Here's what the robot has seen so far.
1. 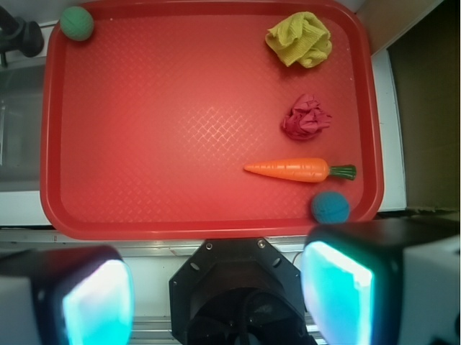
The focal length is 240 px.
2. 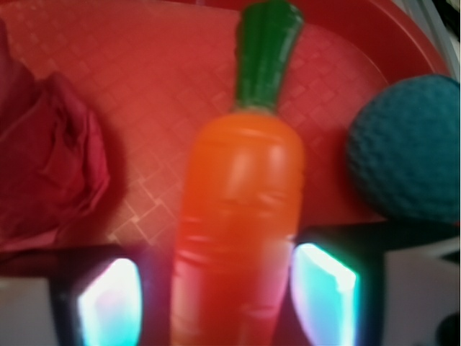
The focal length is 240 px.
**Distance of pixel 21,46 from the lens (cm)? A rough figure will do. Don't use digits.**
seven centimetres

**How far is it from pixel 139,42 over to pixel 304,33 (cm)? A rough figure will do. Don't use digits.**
six centimetres

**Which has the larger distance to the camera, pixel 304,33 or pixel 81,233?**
pixel 304,33

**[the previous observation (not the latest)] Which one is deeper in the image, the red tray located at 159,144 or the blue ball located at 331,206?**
the red tray

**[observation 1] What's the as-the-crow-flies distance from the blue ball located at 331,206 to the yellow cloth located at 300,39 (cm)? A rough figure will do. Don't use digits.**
nineteen centimetres

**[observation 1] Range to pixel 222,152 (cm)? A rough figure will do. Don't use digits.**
twenty-nine centimetres

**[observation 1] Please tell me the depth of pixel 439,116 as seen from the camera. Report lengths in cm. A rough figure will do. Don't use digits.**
twenty-five centimetres

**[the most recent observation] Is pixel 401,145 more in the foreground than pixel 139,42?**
yes

